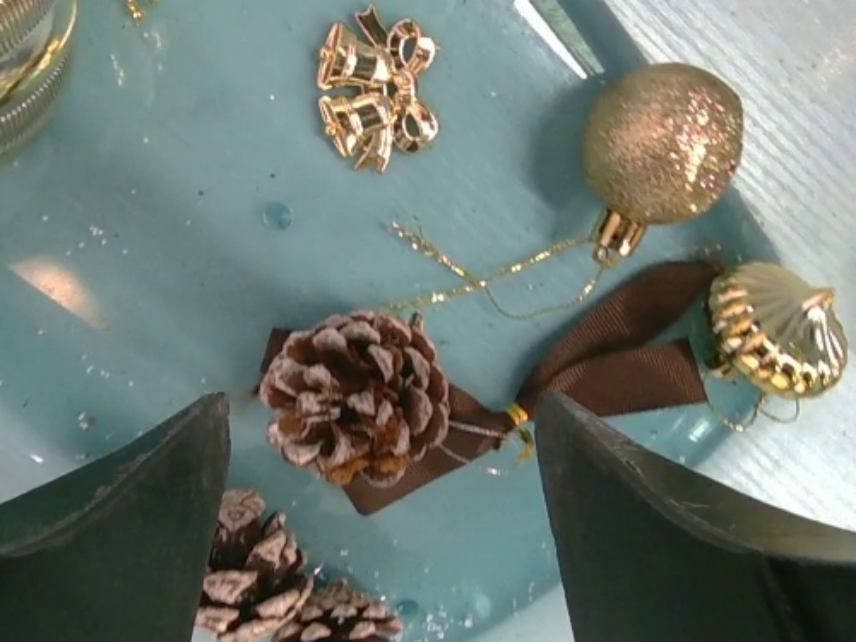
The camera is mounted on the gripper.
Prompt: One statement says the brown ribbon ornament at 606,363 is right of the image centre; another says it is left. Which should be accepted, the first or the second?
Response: The first

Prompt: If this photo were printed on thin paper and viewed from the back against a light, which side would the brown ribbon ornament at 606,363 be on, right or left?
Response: Left

